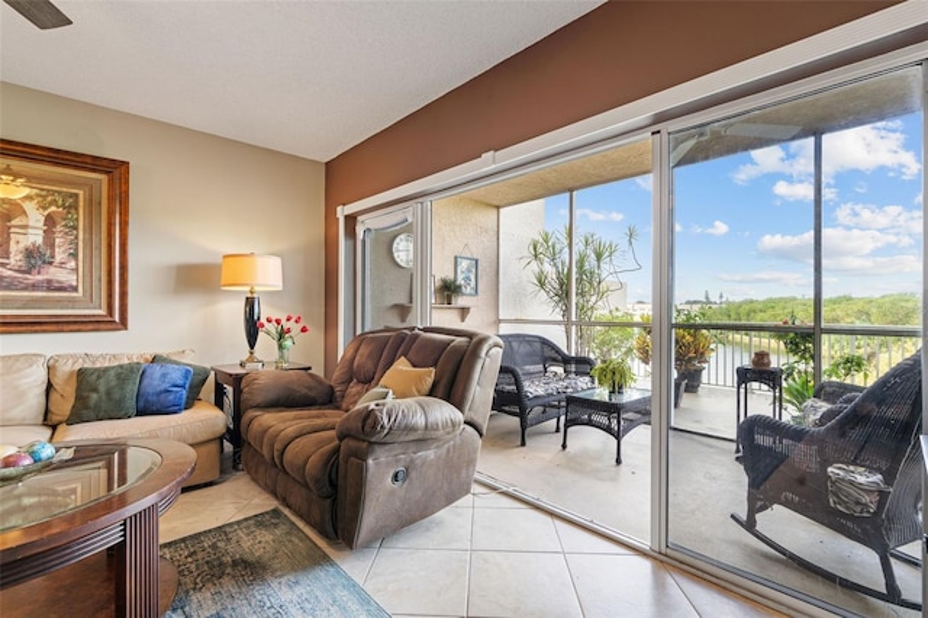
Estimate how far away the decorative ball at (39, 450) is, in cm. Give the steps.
Opposite edges: (27, 450), (56, 450)
Real span: about 11.7 cm
Apparent span = 56 - 27 = 29 px
Focal length: about 430 px
Distance = focal length * real span / apparent span = 430 * 11.7 / 29 = 173.5 cm
